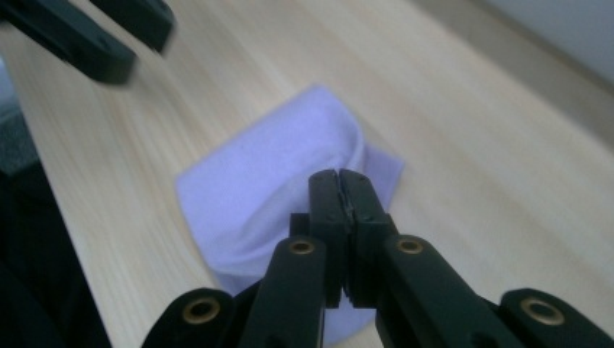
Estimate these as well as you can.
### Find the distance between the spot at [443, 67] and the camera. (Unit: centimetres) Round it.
It's 18 centimetres away.

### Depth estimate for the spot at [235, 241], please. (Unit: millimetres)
About 123 millimetres.

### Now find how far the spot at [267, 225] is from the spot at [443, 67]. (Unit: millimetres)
141 millimetres

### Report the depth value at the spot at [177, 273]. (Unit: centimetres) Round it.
15 centimetres.

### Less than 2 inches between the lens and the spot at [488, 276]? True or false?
False

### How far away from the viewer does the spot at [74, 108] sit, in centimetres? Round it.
20 centimetres.

